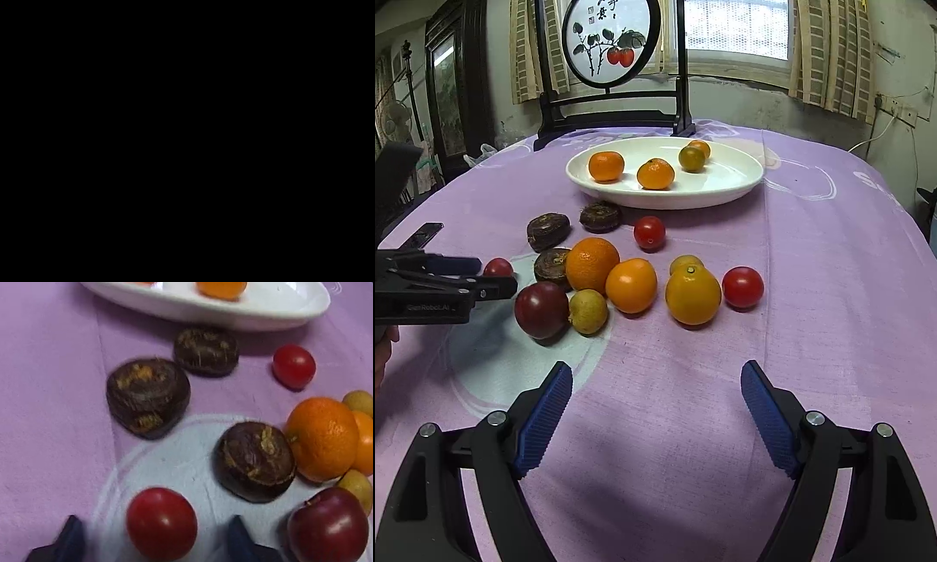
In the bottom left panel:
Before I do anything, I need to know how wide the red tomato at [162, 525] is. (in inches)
1.1in
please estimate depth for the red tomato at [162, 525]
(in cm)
10.6cm
